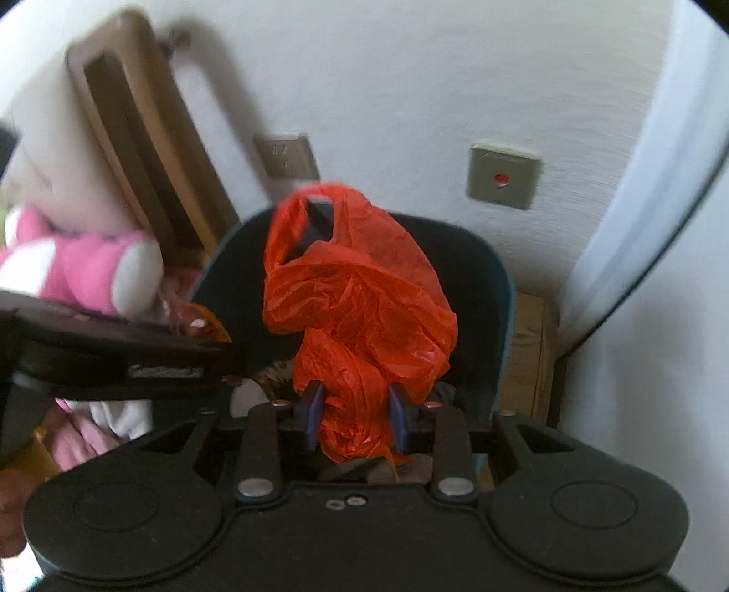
Q: Distance of the surface at (476,120) from the lens?
[a] 74.0 centimetres [b] 48.9 centimetres [c] 32.3 centimetres [d] 21.3 centimetres
A: c
Q: Depth-wise, how much farther is the surface at (102,175) than the surface at (632,310)?
[a] 19.9 centimetres [b] 43.4 centimetres [c] 4.2 centimetres [d] 9.1 centimetres
A: d
Q: Depth check: is the surface at (465,133) in front of the surface at (600,334) from the camera's point of view?
[a] Yes [b] No
A: a
